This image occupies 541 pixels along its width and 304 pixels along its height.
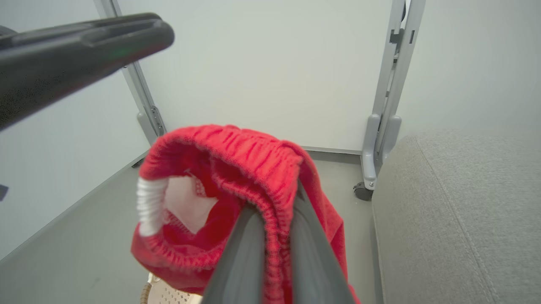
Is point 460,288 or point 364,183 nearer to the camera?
point 460,288

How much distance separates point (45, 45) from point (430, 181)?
1.402 feet

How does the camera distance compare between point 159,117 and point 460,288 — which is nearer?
point 460,288

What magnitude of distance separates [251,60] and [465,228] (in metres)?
0.72

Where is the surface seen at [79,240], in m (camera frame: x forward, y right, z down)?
(0.664, -0.630, 0.295)

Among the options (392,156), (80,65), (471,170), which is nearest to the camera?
(80,65)

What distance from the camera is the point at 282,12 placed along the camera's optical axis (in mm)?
639

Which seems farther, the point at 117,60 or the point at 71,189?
the point at 71,189

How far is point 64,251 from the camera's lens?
0.63 meters

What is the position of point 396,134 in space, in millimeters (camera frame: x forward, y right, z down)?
(728, 451, -62)

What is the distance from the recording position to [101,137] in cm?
74.1

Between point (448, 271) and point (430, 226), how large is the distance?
63 mm

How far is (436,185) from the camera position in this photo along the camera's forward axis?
0.31 meters

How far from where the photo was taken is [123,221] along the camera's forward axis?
0.72 metres

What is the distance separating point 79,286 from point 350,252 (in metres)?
0.74

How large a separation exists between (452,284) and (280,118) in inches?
27.55

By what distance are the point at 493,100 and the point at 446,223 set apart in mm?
617

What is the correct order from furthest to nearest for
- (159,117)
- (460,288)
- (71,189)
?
(159,117) → (71,189) → (460,288)

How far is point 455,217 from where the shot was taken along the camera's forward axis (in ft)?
0.84

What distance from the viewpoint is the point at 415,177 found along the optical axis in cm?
35.1

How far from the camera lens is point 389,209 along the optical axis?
40.1cm

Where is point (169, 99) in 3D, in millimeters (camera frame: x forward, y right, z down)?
(937, -453, -239)

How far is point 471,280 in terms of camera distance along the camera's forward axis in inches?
7.99
